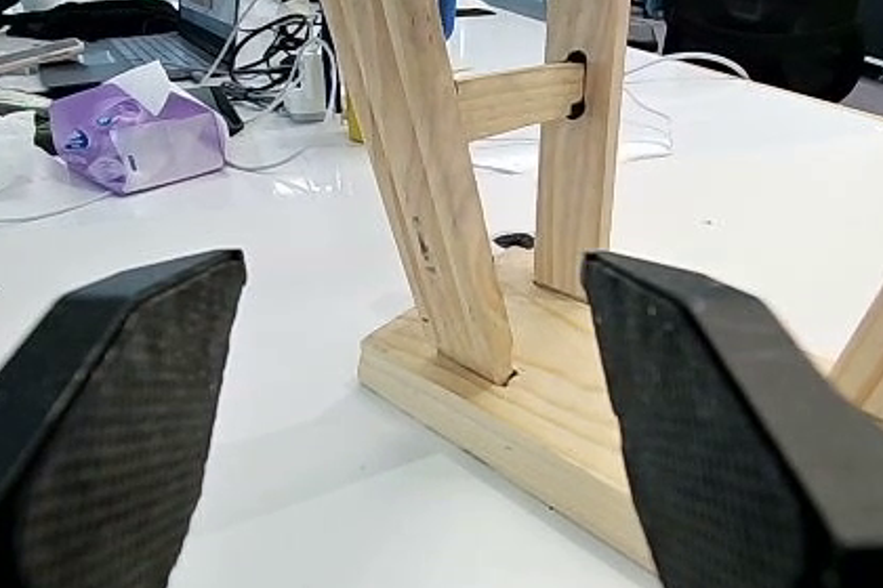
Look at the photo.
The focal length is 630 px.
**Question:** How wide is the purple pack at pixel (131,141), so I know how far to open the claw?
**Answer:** 5.5 inches.

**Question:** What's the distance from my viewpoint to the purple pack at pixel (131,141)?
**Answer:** 20.7 inches.

